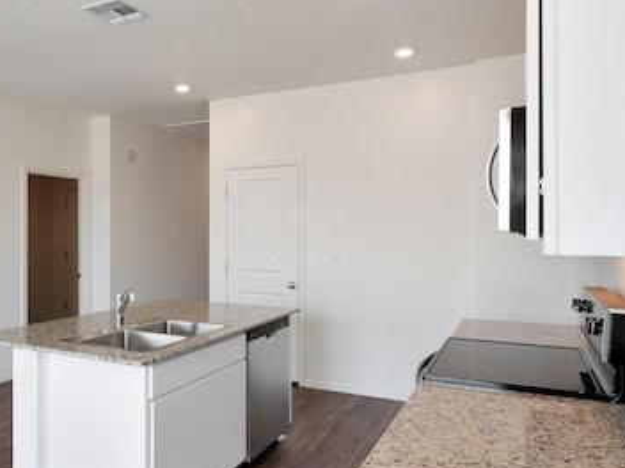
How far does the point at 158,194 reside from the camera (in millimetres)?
6362

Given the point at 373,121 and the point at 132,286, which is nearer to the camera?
the point at 373,121

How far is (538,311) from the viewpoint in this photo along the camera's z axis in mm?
4171

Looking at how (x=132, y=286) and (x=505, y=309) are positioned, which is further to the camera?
(x=132, y=286)

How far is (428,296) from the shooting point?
450 centimetres

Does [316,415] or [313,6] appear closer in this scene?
[313,6]

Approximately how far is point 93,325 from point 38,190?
192 inches

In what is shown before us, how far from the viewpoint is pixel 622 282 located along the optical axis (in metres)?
2.23

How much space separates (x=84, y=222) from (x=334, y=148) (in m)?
2.92

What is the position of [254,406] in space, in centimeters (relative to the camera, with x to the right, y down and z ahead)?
(-35, 102, 317)

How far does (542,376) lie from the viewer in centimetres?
211

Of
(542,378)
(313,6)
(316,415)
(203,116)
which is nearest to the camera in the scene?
(542,378)

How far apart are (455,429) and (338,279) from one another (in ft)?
10.6

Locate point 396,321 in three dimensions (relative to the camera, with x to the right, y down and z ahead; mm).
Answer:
(664, 723, 4575)

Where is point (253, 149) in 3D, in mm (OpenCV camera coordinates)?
(-578, -792, 5030)

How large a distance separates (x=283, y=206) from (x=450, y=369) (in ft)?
9.89

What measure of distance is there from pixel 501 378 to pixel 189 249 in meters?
5.39

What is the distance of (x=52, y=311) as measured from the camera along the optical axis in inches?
274

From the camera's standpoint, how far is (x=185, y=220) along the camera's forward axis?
6.84 meters

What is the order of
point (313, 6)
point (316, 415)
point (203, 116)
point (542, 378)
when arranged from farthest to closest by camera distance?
point (203, 116) → point (316, 415) → point (313, 6) → point (542, 378)

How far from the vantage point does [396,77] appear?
4.55m

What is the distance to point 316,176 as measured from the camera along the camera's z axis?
4.82 m

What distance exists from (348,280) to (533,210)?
3.66 meters
